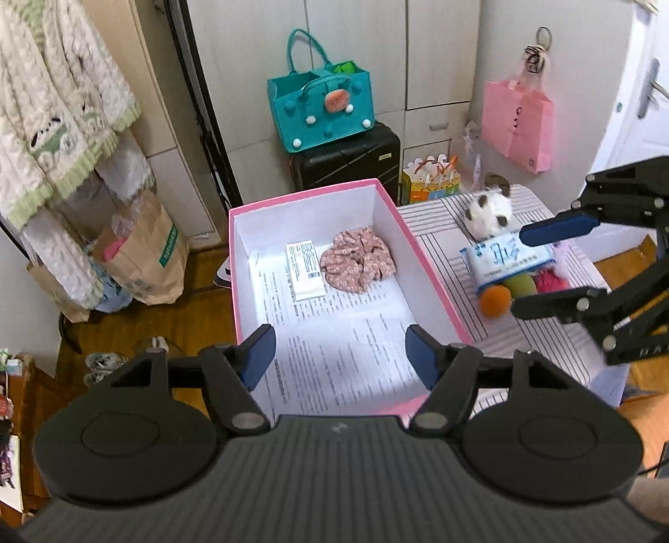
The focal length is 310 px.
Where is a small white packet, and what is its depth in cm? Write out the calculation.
Location: (305, 275)
Opposite edges: (290, 273), (319, 267)
Span in pixels = sqrt((319 - 290)**2 + (273 - 267)**2) = 30 px
True span ~ 4.1 cm
Distance = focal length * true span / span in pixels = 310 * 4.1 / 30 = 42.4 cm
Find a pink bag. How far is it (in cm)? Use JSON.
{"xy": [516, 123], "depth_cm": 88.7}
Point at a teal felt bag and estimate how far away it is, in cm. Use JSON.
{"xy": [322, 106], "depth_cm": 81.6}
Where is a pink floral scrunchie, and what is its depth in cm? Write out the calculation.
Location: (358, 264)
Opposite edges: (325, 278), (385, 242)
Span in pixels = sqrt((385 - 325)**2 + (278 - 242)**2) = 70 px
True span ~ 9.6 cm
Distance = focal length * true span / span in pixels = 310 * 9.6 / 70 = 42.5 cm
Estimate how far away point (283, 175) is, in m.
1.144
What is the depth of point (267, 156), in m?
1.059
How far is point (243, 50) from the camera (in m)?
0.752
